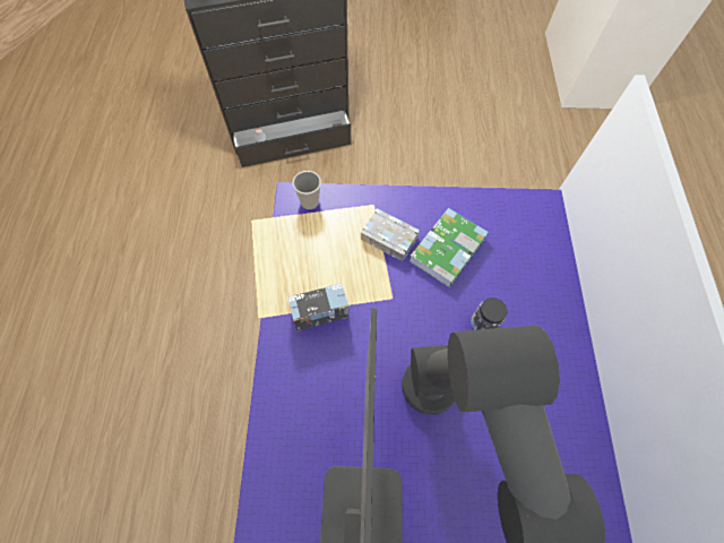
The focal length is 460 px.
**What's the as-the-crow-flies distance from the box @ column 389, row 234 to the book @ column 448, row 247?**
Going straight from the box @ column 389, row 234 to the book @ column 448, row 247 covers 0.16 metres.

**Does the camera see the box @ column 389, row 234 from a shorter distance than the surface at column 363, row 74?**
Yes.

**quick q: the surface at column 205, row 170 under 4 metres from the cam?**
Yes.

